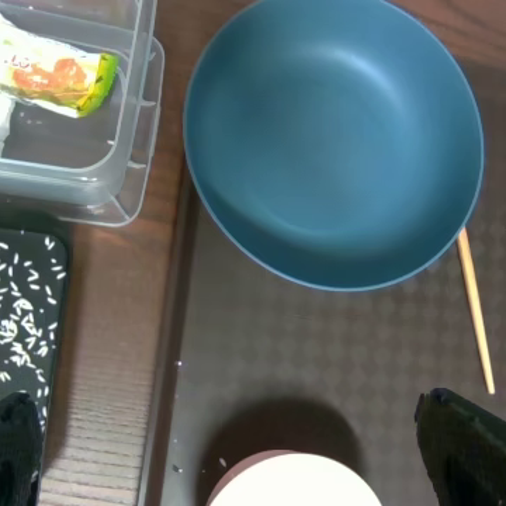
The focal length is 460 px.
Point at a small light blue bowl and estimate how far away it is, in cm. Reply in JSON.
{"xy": [336, 139], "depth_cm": 34.1}
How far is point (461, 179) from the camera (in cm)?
30.8
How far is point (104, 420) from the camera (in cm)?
29.6
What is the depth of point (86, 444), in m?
0.292
